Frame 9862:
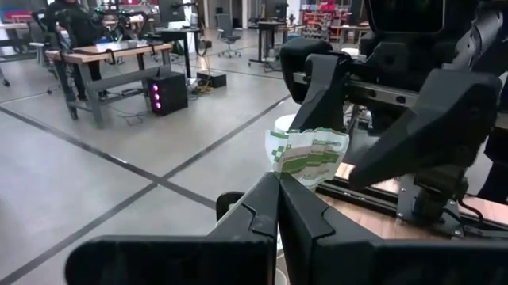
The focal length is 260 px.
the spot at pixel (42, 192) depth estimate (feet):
6.7
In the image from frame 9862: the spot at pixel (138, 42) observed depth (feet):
11.0
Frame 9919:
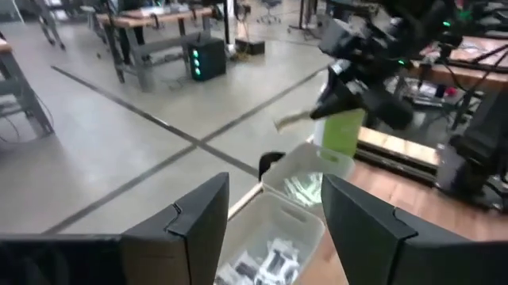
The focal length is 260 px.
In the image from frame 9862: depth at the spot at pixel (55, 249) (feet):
5.1
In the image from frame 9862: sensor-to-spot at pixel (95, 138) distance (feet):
9.4
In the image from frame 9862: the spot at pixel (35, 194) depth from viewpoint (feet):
6.6
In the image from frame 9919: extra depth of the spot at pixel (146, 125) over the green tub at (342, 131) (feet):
6.7
